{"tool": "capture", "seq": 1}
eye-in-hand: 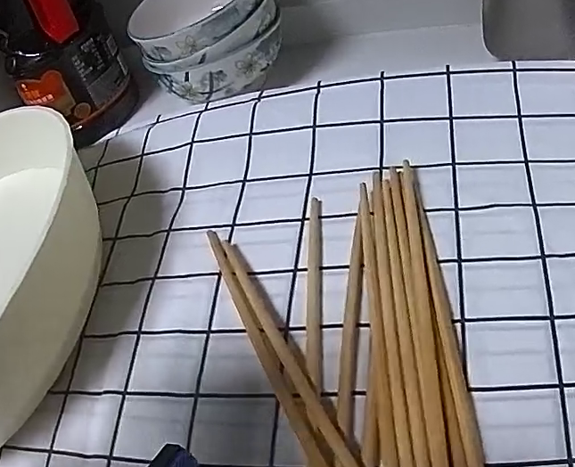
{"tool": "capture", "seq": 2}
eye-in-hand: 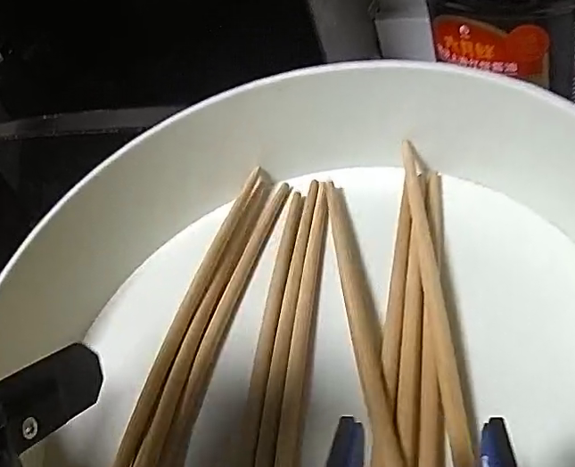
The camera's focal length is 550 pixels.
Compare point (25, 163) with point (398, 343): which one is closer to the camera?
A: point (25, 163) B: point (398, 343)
B
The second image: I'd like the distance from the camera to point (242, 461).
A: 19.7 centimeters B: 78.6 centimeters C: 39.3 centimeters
A
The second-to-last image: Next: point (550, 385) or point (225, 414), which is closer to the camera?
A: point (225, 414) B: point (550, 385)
B
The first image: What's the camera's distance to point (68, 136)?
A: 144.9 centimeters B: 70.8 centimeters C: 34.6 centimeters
C
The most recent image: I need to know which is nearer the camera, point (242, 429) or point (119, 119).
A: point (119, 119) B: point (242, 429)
B
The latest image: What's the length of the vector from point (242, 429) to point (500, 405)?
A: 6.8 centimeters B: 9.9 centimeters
B
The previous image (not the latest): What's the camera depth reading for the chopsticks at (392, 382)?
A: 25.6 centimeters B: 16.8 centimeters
A
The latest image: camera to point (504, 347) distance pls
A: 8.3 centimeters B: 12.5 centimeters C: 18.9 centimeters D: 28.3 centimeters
C
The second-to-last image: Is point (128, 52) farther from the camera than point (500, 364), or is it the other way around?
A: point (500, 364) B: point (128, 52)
B
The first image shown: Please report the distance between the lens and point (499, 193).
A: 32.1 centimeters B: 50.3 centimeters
A
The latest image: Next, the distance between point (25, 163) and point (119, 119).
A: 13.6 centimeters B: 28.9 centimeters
A
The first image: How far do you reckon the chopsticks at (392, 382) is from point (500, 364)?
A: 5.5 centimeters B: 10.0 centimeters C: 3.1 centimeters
A
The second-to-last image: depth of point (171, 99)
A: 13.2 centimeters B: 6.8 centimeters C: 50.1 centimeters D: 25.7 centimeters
C
